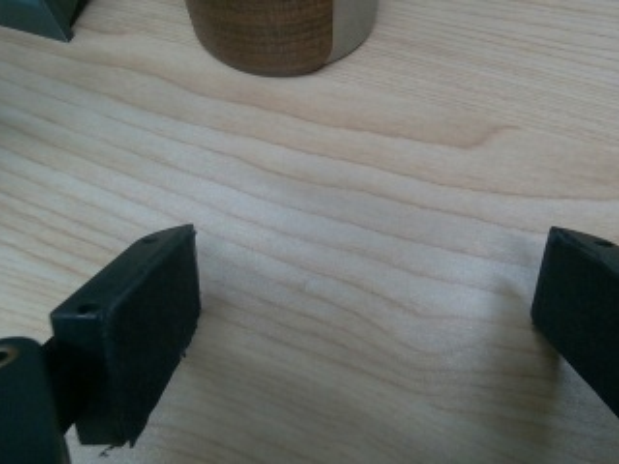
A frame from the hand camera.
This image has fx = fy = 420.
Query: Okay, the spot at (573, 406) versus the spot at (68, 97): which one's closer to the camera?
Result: the spot at (573, 406)
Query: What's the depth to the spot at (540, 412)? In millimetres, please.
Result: around 89 millimeters
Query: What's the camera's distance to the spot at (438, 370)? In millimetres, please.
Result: around 94 millimeters
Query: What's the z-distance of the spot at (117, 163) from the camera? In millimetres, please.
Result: around 125 millimeters
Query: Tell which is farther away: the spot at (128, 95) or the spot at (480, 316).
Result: the spot at (128, 95)
